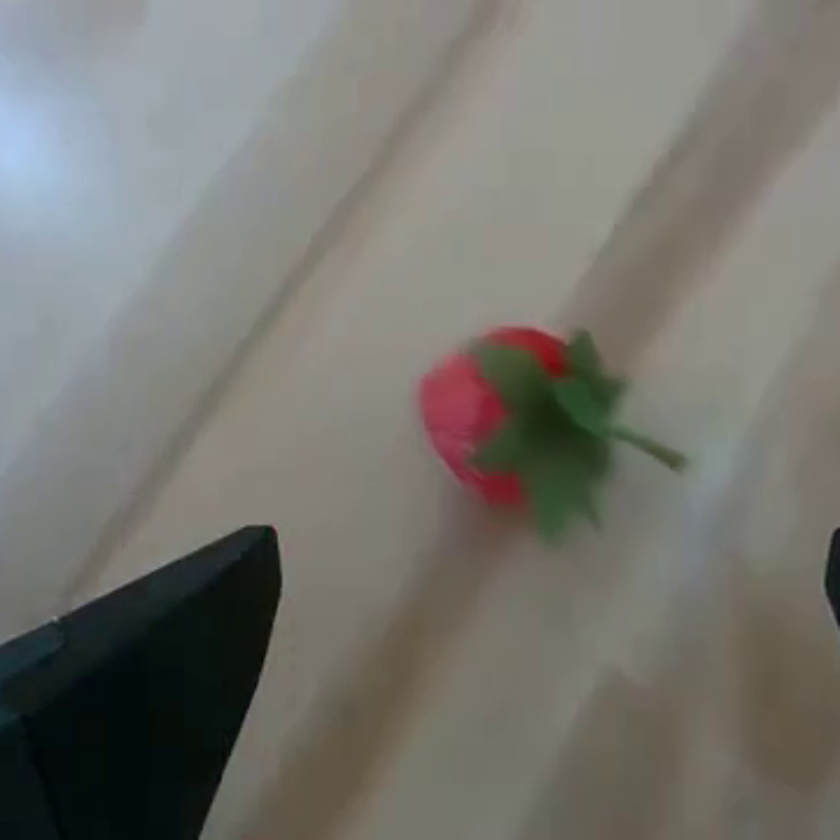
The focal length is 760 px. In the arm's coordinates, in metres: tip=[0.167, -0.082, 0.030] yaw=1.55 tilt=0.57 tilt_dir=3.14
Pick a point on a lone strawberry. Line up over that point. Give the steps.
Lone strawberry: pixel (519, 425)
Going straight down, the gripper lands at: (545, 570)
Offset right in the image ≈ -0.006 m
Offset up in the image ≈ 0.025 m
Image right, in the arm's axes = (cos(yaw), sin(yaw)) = (cos(1.55), sin(1.55)) = (0.021, 1.000)
Image up, in the arm's axes = (-sin(yaw), cos(yaw)) = (-1.000, 0.021)
Move = offset right × image right + offset up × image up = -0.006 × (0.021, 1.000) + 0.025 × (-1.000, 0.021) = (-0.025, -0.005) m
Target = tip + move = (0.167, -0.082) + (-0.025, -0.005) = (0.142, -0.087) m
Distance to move = √((-0.025)² + (-0.005)²) = 0.025 m
Already lined up (within 0.02 m)? 0.025 ≥ 0.02, so no
